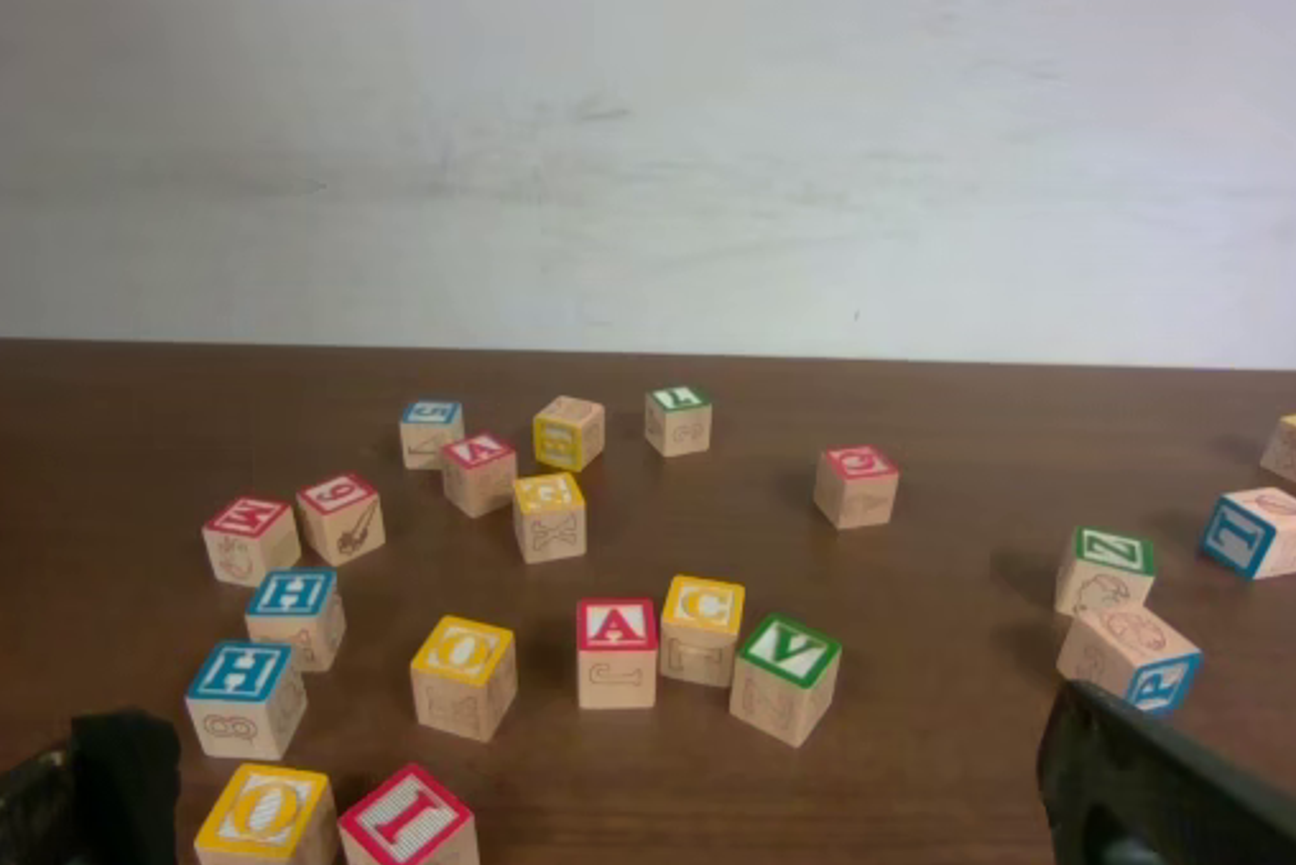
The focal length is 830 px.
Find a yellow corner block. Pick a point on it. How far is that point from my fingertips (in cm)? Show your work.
Where the fingertips would meet: at (574, 749), depth ≈ 9.5 cm
Yellow corner block: at (266, 802), depth ≈ 25.3 cm
Ahead = object depth - fingertip depth = 25.3 - 9.5 = 15.8 cm
Right of the fingertips ≈ -9.6 cm
Down from the fingertips ≈ 7.3 cm
Straight-line distance = √(ahead² + right² + down²) = √(15.8² + (-9.6)² + 7.3²) = 19.9 cm
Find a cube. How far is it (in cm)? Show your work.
Location: (1264, 532)
Opposite edges: (1243, 575), (1284, 493)
Apparent size = √((1284 - 1243)² + (575 - 493)²) = 92 px
True size ≈ 4.4 cm
Distance from the camera = focal length · true size / apparent size = 830 · 4.4 / 92 = 39.7 cm
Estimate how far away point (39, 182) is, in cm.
60.4
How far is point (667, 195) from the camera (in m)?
0.565
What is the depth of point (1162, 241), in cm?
55.2
